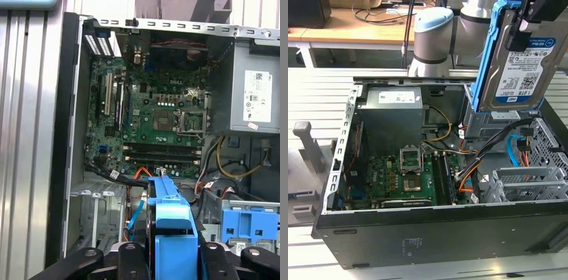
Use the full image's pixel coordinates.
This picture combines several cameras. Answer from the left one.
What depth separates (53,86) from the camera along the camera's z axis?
51.8 centimetres

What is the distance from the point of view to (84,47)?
0.43 metres

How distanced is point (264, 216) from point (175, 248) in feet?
0.89

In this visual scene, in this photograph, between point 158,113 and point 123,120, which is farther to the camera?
point 158,113

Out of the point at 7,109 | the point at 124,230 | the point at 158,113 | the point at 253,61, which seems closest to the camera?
the point at 253,61

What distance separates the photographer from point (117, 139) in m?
0.49

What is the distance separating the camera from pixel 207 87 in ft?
1.60

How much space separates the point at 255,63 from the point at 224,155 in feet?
0.68

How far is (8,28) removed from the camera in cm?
52.7

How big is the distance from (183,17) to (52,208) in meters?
0.46

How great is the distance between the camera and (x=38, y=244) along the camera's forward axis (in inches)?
19.93

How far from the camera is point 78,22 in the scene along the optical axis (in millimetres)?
345

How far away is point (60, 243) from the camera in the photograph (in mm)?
332

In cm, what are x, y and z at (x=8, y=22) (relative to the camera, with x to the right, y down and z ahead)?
(-29.2, -26.0, 52.8)

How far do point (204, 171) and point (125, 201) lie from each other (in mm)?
174

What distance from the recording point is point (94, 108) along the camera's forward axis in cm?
49.1

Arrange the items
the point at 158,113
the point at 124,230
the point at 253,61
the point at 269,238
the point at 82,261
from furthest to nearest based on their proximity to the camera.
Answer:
the point at 158,113 > the point at 124,230 > the point at 253,61 > the point at 269,238 > the point at 82,261

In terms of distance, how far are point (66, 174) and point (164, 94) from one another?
0.26 meters

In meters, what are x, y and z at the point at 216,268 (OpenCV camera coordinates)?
(0.031, 0.052, 0.092)

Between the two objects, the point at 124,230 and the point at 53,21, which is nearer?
the point at 124,230

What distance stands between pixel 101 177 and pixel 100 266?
383 millimetres

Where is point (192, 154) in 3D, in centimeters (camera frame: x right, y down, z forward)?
(10.9, 3.1, 47.6)

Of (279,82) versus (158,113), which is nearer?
(279,82)
